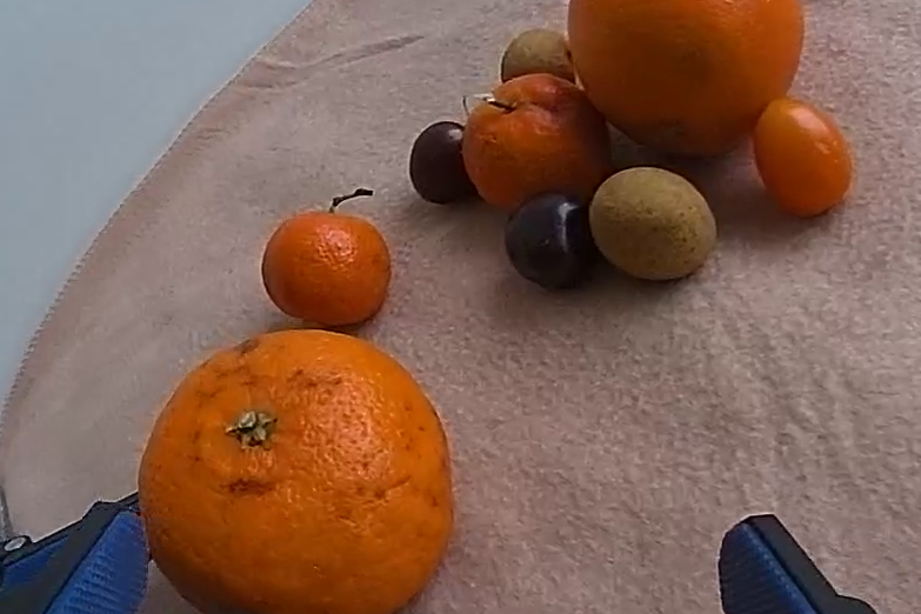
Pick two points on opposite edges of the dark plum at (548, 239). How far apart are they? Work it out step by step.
Physical size ≈ 2.4 cm
Edges: (537, 196), (562, 288)
Apparent size = √((562 − 537)² + (288 − 196)²) = 95 px
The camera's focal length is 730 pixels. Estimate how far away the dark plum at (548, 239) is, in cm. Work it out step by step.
Distance from the camera = focal length × physical size / apparent size = 730 × 2.4 / 95 = 18.4 cm
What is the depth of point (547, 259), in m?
0.18
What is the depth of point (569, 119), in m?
0.19
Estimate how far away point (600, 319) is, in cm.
17.6
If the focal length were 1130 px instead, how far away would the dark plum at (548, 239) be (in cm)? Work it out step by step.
Distance from the camera = focal length × physical size / apparent size = 1130 × 2.4 / 95 = 28.5 cm
